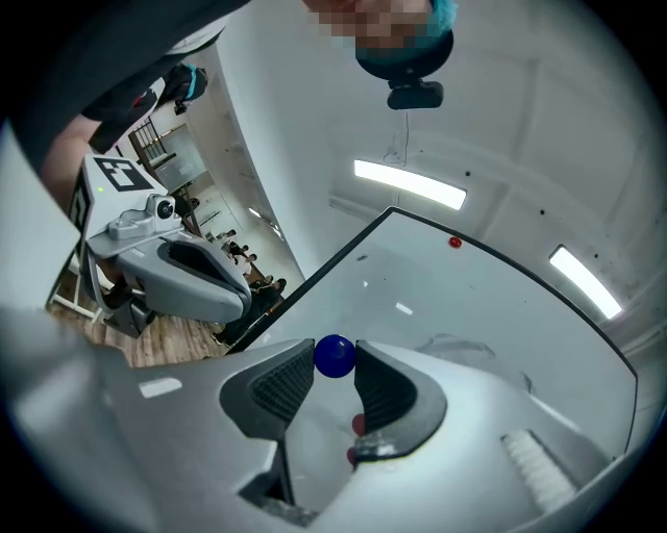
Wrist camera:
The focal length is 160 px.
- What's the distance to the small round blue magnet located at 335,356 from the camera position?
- 10.0cm
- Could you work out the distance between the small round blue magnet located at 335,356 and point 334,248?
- 447.6cm
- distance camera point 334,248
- 454.5cm
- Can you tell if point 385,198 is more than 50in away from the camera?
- Yes
